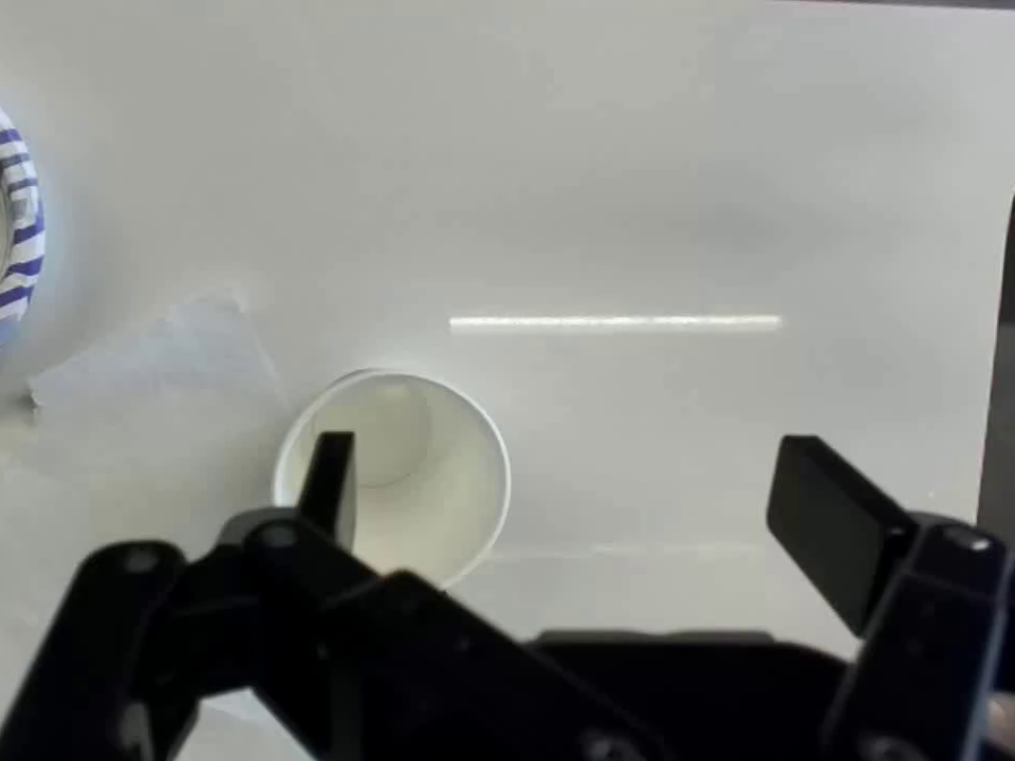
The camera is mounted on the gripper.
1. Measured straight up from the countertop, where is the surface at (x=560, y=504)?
around 0.000 m
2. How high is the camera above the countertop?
around 0.386 m
